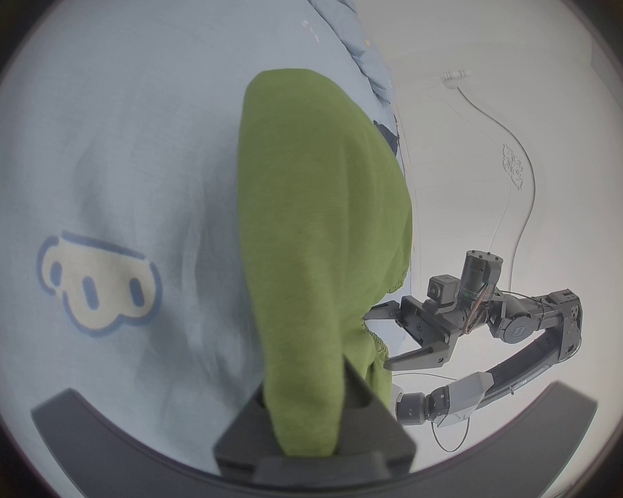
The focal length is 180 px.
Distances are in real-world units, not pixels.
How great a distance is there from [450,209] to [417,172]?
0.242m

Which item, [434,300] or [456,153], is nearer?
[434,300]

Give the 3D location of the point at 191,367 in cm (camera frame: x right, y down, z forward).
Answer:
(-6.1, 6.0, 6.7)

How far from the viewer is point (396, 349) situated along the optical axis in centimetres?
47.2

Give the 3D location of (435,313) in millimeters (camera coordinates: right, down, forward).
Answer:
(150, 78, 179)

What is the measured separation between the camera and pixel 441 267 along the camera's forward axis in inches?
25.68

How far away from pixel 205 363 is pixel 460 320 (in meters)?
0.259

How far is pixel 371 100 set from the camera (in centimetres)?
41.9

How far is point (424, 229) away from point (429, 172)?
283mm

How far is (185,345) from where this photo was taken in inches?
2.65

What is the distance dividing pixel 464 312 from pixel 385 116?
74.4 centimetres

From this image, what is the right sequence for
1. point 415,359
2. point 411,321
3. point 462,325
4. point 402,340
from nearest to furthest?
point 415,359 → point 462,325 → point 411,321 → point 402,340

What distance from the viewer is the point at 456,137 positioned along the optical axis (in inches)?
24.33

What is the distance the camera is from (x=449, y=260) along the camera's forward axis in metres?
0.636

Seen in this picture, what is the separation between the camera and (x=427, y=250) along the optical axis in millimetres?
699

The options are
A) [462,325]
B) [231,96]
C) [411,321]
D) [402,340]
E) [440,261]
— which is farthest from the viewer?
[440,261]

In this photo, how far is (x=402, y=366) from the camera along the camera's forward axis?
0.458 ft

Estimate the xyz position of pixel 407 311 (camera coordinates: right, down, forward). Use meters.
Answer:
(0.141, 0.091, 0.230)

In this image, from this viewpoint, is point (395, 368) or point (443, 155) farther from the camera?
point (443, 155)

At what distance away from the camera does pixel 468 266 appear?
0.191 meters

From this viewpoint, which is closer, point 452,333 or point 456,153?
point 452,333

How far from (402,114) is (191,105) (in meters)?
1.166

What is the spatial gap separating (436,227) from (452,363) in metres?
0.601
